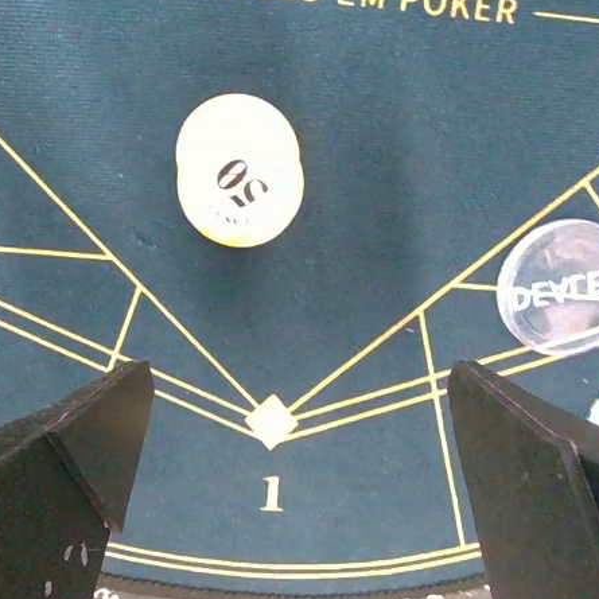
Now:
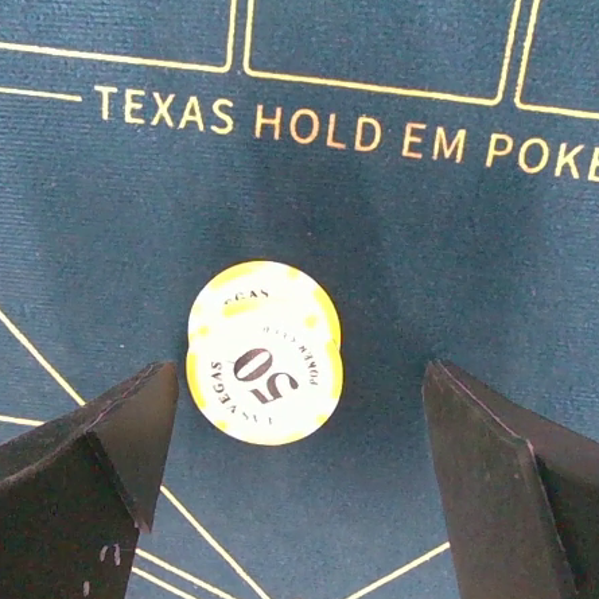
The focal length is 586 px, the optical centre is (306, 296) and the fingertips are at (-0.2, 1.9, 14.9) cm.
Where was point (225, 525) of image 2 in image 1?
[210, 332]
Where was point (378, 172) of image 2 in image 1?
[321, 18]
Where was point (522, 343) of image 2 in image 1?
[437, 153]
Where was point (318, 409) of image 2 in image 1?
[285, 211]
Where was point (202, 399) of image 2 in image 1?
[191, 211]
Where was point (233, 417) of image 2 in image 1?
[217, 222]
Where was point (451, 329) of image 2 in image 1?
[383, 143]
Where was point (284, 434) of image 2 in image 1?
[258, 235]
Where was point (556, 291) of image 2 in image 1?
[458, 109]
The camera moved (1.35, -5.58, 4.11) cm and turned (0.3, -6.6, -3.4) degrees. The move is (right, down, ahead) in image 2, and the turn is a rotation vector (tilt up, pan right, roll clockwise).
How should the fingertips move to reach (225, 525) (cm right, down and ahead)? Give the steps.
Match in image 1: (210, 332)
Lens distortion: small
With the camera's turn undone = (210, 332) rotated by (-0.3, 6.6, 3.4) degrees = (276, 331)
Parallax in y = 331 - 525 = -194 px
Pixels from centre = 331 - 296 = 35 px
Depth = (focal length * move down - pixels from centre * move ahead) / parallax = (586 * (-5.58) - 35 * 4.11) / (-194) = (-3269.88 - 143.85) / (-194) = -3413.73 / (-194) = 17.6 cm
Right of the camera = (x - centre x) * depth / focal length = (225 - 306) * 17.6 / 586 = -2.4 cm
Down from the camera = (y - centre y) * depth / focal length = (525 - 296) * 17.6 / 586 = 6.9 cm
Offset = (right, down, depth) - fingertips = (-2.4, 6.9, 17.6) - (-0.2, 1.9, 14.9) = (-2.2, 5.0, 2.7) cm
Between the fingers? no
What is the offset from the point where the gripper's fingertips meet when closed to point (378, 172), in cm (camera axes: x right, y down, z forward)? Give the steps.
Match in image 1: (321, 18)
Lens distortion: small
With the camera's turn undone = (321, 18) rotated by (-0.3, 6.6, 3.4) degrees = (405, 22)
Parallax in y = 22 - 172 = -150 px
Pixels from centre = 22 - 296 = -274 px
Depth = (focal length * move down - pixels from centre * move ahead) / parallax = (586 * (-5.58) - (-274) * 4.11) / (-150) = (-3269.88 - (-1126.14)) / (-150) = -2143.74 / (-150) = 14.3 cm
Right of the camera = (x - centre x) * depth / focal length = (378 - 306) * 14.3 / 586 = 1.8 cm
Down from the camera = (y - centre y) * depth / focal length = (172 - 296) * 14.3 / 586 = -3.0 cm
Offset = (right, down, depth) - fingertips = (1.8, -3.0, 14.3) - (-0.2, 1.9, 14.9) = (2.0, -4.9, -0.6) cm
Between the fingers? no
